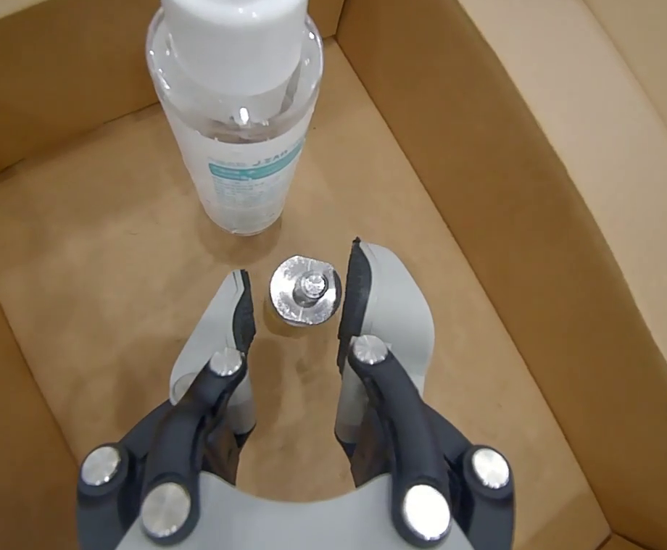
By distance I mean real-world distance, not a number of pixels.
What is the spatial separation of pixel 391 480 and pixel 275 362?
0.332 ft

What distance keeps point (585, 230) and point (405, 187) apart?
0.275ft

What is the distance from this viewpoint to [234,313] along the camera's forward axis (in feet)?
0.338

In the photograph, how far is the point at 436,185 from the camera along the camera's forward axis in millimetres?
179

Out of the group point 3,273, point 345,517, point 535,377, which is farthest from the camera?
point 535,377

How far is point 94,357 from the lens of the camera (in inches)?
5.51

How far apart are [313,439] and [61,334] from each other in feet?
0.390

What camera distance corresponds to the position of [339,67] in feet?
0.606

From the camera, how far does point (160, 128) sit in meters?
0.160

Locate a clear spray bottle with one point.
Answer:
(238, 113)

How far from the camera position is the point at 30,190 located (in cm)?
14.3

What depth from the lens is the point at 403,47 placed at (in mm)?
153

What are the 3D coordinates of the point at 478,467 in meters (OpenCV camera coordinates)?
(0.029, 0.039, 0.070)

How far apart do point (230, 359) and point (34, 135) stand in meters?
0.139

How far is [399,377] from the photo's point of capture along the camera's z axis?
83 mm

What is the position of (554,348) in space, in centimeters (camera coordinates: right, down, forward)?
(10.2, 3.4, 16.4)

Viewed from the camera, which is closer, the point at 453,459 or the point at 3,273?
the point at 453,459

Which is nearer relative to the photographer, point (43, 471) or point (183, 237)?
point (43, 471)
